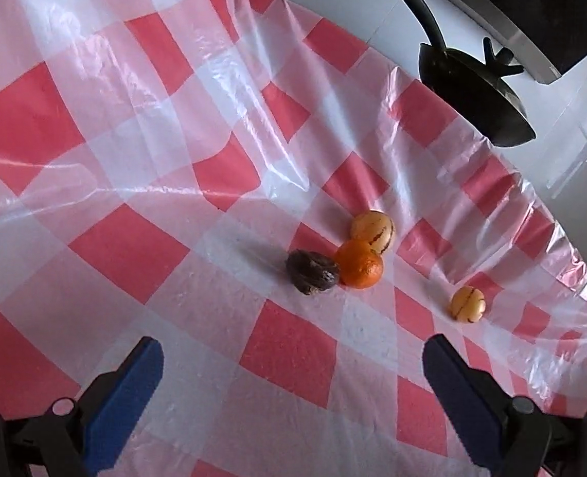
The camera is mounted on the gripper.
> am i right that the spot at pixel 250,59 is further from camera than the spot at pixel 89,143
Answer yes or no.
yes
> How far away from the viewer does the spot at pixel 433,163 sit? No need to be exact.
30 centimeters
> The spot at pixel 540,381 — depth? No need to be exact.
33 centimeters
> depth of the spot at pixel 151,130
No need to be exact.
17 centimeters
